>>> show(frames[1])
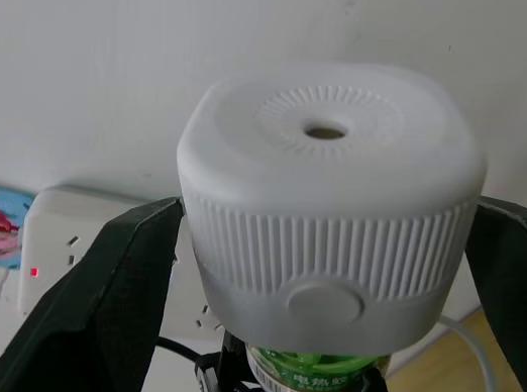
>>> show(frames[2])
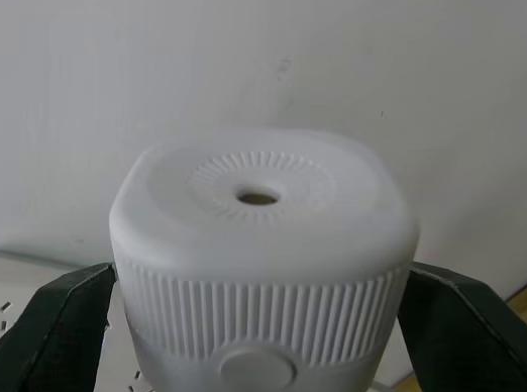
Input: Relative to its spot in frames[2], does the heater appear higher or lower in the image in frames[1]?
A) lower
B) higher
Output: B)
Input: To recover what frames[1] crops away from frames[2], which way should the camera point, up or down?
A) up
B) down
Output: A)
